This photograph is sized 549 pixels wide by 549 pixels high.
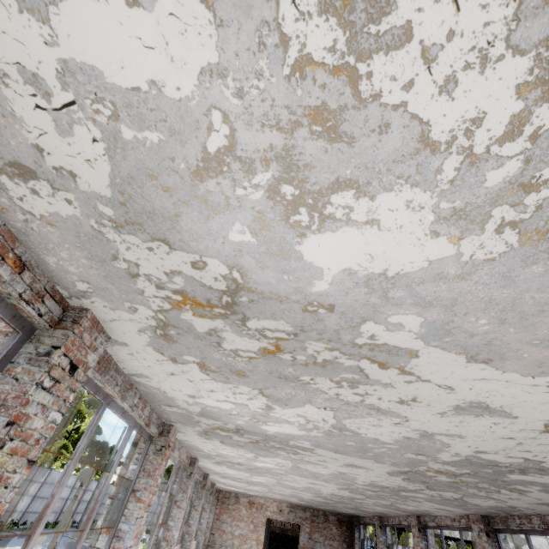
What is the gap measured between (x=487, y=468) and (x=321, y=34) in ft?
22.2

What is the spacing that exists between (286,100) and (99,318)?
2.77 m

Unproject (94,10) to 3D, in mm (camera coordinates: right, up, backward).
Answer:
(-662, 972, -1012)

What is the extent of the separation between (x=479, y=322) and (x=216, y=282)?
194cm

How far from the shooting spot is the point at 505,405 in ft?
9.46

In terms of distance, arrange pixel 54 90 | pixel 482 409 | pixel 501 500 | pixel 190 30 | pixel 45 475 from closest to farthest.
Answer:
pixel 190 30, pixel 54 90, pixel 482 409, pixel 501 500, pixel 45 475

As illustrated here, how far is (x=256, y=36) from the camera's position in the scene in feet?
3.27

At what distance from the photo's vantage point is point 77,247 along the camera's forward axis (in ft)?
6.68

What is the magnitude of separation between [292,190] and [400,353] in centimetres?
185

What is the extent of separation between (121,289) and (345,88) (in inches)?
87.6

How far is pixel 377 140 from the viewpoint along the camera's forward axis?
1189 mm

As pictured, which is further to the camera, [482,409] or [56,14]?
[482,409]

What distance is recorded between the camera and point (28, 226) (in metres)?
1.95

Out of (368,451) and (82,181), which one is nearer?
(82,181)

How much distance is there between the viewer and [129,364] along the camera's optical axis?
3.68 metres

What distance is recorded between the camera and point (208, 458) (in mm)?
9102

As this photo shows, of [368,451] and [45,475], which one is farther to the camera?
[45,475]

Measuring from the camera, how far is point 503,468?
15.3 feet

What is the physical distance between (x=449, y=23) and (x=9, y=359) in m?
3.48

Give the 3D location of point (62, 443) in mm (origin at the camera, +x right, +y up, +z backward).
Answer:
(-22514, -17875, -29109)

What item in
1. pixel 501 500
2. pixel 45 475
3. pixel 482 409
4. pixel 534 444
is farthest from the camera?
pixel 45 475

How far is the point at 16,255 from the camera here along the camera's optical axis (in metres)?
2.08

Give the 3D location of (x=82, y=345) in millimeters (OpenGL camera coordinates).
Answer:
(-1881, -694, -2693)
